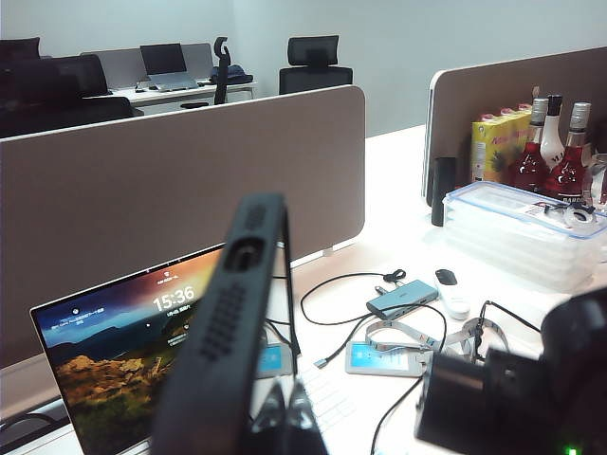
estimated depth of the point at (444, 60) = 2.56m.
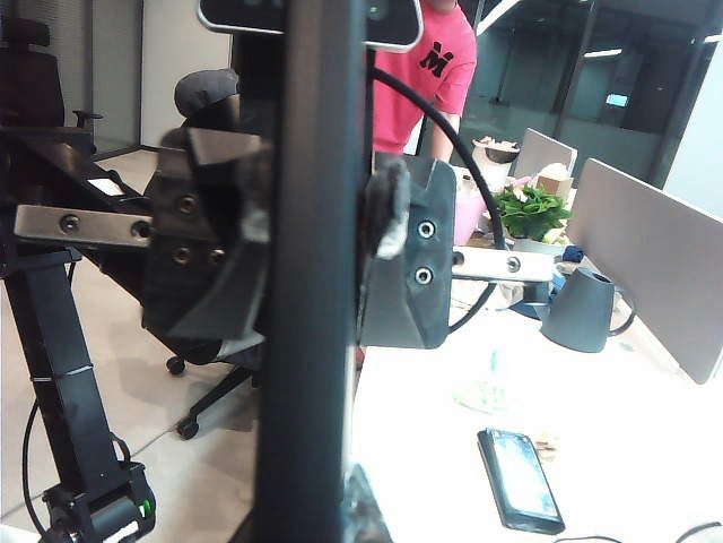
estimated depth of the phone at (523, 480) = 0.73m.
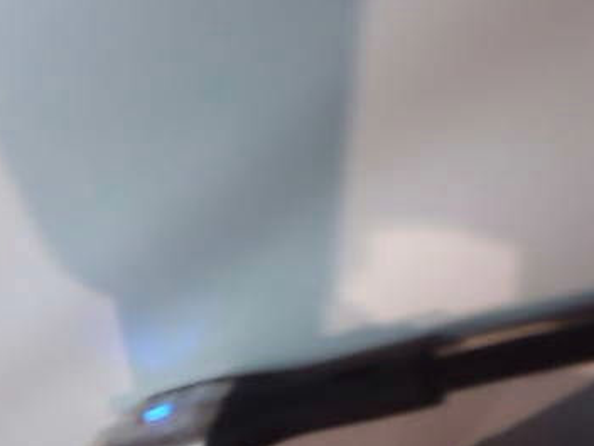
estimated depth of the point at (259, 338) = 0.09m.
